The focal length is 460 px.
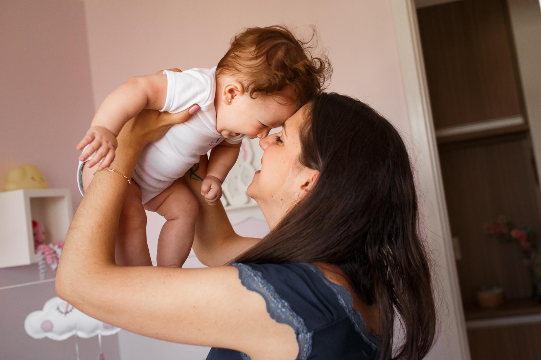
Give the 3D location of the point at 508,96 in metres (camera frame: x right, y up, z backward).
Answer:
(1.44, 0.50, -2.81)

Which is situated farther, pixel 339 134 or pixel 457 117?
pixel 457 117

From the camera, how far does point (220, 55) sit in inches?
101

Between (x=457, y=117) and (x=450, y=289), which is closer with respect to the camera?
(x=450, y=289)

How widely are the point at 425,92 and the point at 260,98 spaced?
1352 millimetres

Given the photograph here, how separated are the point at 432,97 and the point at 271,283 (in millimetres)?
2505

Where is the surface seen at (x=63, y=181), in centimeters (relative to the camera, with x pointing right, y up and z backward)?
(-113, -1, -254)

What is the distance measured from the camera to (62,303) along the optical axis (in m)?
1.88

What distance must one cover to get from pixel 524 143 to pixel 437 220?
1229 mm

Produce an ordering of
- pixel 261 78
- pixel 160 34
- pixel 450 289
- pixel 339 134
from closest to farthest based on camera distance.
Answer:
pixel 339 134
pixel 261 78
pixel 450 289
pixel 160 34

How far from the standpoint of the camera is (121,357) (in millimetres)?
2729

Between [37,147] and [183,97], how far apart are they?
171 cm

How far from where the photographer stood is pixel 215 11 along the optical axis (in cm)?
260

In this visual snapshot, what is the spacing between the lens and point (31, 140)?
2.37 m

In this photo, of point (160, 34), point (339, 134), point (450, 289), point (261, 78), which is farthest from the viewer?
point (160, 34)

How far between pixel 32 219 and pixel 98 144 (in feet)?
5.46

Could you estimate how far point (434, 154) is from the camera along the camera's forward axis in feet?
7.17

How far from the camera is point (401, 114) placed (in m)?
2.25

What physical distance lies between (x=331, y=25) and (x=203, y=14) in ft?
2.45

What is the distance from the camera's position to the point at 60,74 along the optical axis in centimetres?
262

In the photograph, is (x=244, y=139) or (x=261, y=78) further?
(x=244, y=139)

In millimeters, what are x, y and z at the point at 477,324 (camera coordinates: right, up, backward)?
(1169, -819, -2629)

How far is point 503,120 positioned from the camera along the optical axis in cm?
276
